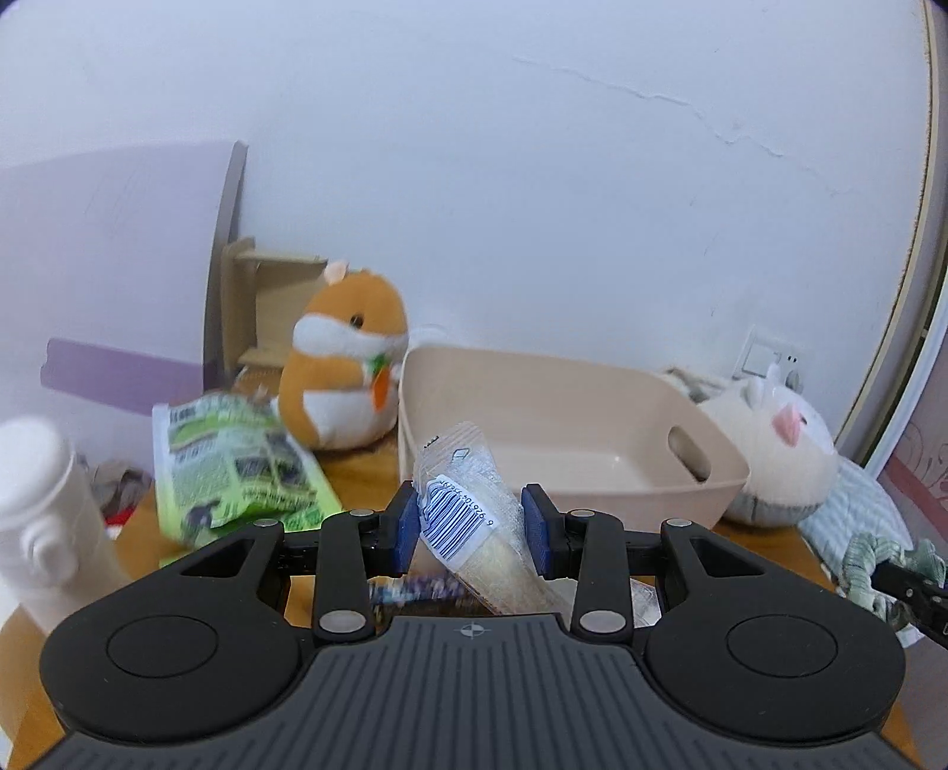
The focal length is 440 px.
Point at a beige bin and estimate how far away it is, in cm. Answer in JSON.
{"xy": [568, 439], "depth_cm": 49.5}
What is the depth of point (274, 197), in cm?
50.7
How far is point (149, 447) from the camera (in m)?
0.533
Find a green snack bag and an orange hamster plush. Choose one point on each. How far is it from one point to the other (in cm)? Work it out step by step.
Green snack bag: at (237, 462), depth ≈ 33.2 cm
Orange hamster plush: at (343, 362), depth ≈ 36.6 cm
Offset across the image ≈ 12.3 cm
Depth offset = 36.6 - 33.2 = 3.4 cm
Total distance = √(offset across the image² + depth offset²) = √(12.3² + 3.4²) = 12.8 cm
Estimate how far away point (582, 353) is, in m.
0.626
